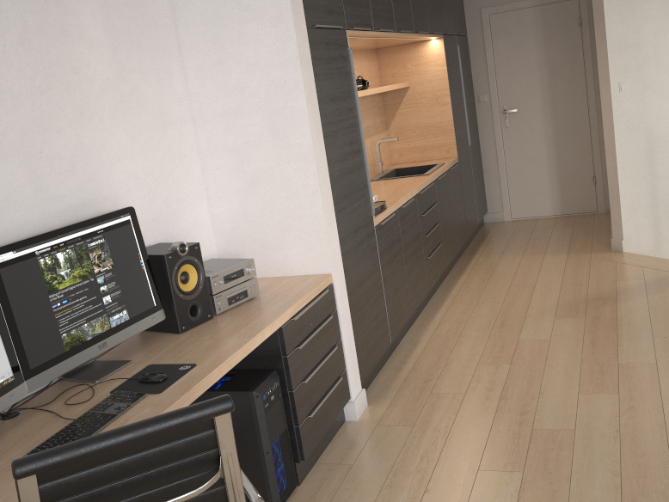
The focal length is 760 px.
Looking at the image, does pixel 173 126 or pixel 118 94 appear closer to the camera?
pixel 118 94

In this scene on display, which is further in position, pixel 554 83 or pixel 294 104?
pixel 554 83

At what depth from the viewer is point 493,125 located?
7.70 m

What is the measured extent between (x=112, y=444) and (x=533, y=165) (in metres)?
6.71

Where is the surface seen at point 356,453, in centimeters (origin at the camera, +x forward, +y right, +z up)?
(344, 10, -90)

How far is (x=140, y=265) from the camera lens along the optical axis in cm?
290

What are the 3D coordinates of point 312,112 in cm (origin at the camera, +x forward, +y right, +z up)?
(352, -10, 64)

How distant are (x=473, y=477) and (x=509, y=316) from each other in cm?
200

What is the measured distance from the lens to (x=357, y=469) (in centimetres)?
329

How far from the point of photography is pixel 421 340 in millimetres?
4750

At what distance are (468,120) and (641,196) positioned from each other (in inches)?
70.6

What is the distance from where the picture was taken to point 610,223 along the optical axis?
7.10m

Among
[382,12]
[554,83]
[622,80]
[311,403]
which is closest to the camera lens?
[311,403]

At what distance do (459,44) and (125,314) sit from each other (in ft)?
17.1

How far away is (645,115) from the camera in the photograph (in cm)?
597

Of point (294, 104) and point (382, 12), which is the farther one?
point (382, 12)

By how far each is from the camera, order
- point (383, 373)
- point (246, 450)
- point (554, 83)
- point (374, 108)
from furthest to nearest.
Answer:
point (554, 83)
point (374, 108)
point (383, 373)
point (246, 450)

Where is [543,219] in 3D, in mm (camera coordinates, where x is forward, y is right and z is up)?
(7682, 2079, 315)

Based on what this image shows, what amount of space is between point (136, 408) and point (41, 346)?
1.30 ft

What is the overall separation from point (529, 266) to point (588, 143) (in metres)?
2.03

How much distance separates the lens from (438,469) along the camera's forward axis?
3.20m

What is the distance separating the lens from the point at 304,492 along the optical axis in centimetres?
317

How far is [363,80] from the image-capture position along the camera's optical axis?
5.71m
